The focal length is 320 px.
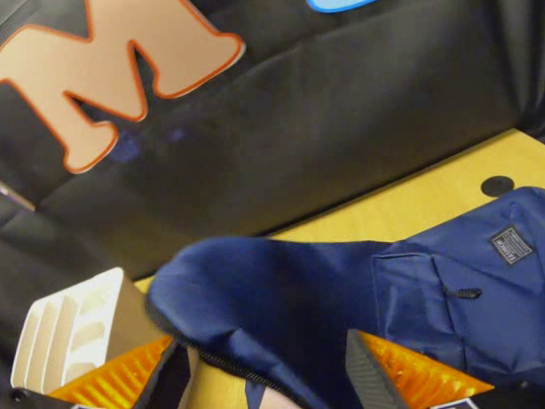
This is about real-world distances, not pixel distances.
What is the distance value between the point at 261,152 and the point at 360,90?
0.191 metres

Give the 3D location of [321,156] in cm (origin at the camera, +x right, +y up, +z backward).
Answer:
(7.9, 8.7, -49.9)

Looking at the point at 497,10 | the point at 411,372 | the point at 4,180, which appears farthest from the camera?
the point at 4,180

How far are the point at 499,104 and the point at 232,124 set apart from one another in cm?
48.1

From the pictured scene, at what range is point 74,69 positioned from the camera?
1.240 feet

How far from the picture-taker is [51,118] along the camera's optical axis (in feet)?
1.368

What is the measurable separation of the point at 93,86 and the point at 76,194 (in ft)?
0.778

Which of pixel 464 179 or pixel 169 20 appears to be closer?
pixel 169 20

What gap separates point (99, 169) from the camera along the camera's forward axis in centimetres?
48.7

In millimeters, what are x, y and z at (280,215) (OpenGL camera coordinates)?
(15, -23, -573)

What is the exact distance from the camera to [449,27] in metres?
0.365

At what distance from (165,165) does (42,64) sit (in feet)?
0.985

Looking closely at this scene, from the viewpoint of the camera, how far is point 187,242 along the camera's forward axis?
60.5 cm

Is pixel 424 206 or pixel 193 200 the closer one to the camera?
pixel 424 206

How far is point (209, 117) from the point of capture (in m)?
0.452

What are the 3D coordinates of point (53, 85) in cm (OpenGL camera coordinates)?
(-35.3, 21.8, -38.5)

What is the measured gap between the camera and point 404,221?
44.2 cm

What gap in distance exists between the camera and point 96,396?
72 millimetres

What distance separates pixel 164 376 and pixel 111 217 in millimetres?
536

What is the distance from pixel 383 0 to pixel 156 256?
0.679 m

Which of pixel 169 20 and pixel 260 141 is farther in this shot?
pixel 260 141

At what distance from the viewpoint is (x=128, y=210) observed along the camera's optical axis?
1.798 feet

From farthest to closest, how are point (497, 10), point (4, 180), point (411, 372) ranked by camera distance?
1. point (4, 180)
2. point (497, 10)
3. point (411, 372)
